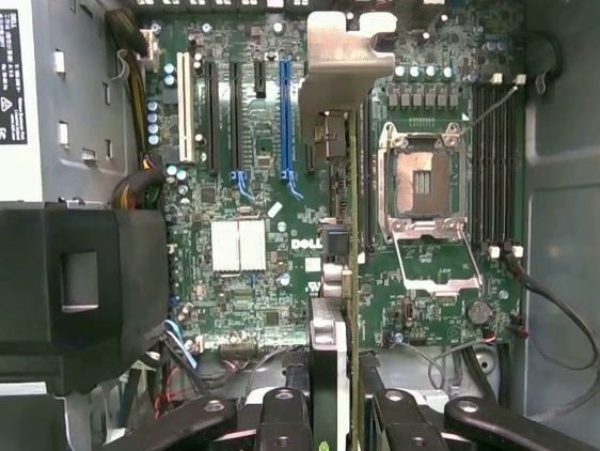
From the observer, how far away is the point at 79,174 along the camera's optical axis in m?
0.249

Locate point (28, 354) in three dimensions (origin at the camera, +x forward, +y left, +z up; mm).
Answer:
(214, 140, -66)

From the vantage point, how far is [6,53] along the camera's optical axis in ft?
0.674

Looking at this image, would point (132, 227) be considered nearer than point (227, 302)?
Yes

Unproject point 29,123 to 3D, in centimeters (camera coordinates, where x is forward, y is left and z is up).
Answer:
(20.8, 13.3, 5.0)

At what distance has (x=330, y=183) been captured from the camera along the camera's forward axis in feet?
1.169

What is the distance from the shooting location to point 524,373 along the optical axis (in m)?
0.363

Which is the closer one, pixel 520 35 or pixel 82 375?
pixel 82 375

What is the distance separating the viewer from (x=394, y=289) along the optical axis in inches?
14.24

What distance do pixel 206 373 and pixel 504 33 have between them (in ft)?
1.271

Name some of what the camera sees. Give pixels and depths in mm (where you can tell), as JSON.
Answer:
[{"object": "gpu", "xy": [334, 95]}, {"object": "open CPU socket", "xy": [422, 185], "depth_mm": 359}, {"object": "green motherboard", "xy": [243, 244], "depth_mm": 349}]

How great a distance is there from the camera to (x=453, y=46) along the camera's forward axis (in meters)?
0.358

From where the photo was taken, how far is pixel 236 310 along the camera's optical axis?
0.357 meters

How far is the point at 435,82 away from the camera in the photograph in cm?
35.7

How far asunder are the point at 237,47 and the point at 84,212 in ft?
0.654

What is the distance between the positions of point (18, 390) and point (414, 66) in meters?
0.358

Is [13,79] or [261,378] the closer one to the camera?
[13,79]

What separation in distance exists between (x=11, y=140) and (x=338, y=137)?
0.169 meters
